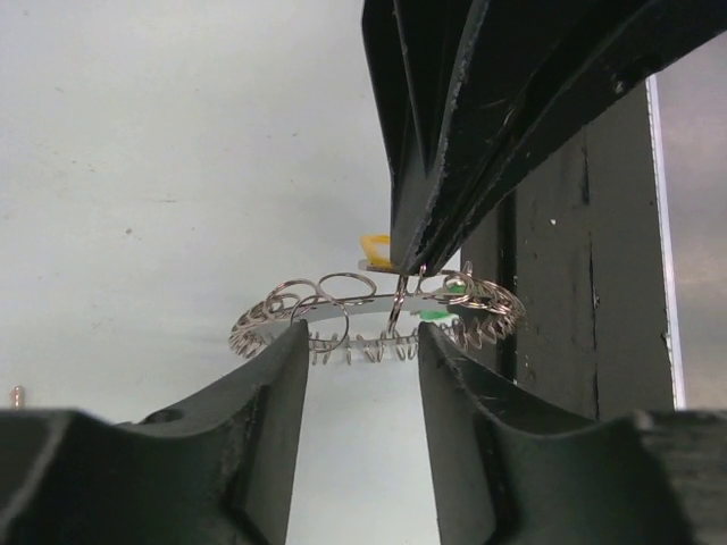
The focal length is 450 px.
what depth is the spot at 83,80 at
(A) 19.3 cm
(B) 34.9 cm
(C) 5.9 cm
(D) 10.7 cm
(B) 34.9 cm
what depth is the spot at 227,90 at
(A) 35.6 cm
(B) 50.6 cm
(A) 35.6 cm
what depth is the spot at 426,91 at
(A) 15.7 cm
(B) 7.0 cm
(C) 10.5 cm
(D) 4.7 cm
(C) 10.5 cm
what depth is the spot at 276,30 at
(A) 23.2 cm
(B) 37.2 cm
(B) 37.2 cm
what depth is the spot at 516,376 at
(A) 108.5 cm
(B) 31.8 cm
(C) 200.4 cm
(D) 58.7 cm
(B) 31.8 cm
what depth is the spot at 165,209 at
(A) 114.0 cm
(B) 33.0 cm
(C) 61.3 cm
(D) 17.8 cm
(B) 33.0 cm
